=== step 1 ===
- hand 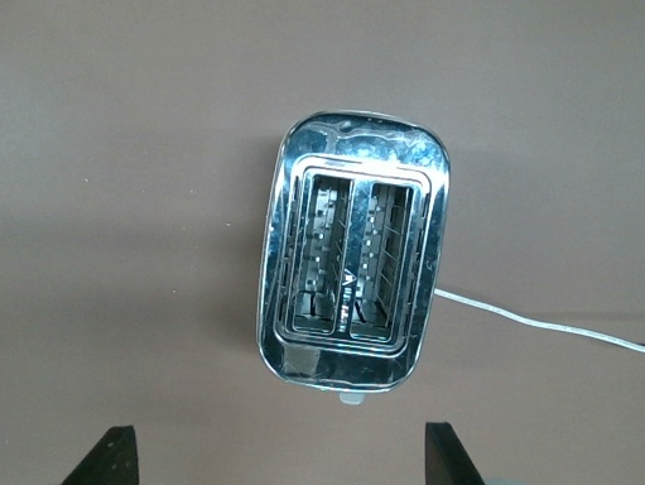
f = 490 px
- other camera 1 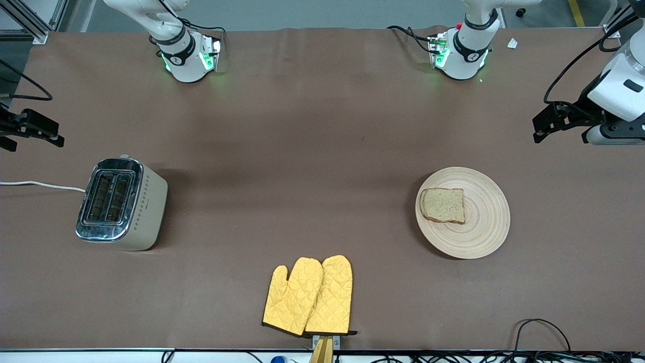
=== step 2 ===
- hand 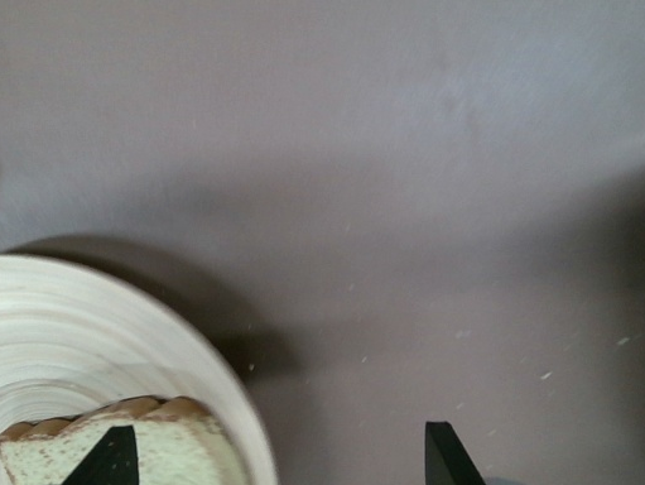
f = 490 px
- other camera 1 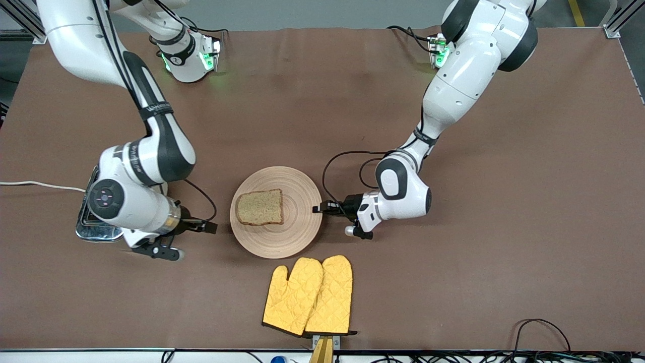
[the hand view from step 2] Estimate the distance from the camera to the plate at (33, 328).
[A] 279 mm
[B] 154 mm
A
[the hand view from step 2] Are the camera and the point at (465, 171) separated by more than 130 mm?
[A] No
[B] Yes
B
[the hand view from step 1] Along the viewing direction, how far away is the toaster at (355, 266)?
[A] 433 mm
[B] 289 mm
A
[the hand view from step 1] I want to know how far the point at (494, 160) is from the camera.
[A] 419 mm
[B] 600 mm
B
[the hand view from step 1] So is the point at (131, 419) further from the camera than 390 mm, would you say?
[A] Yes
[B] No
A
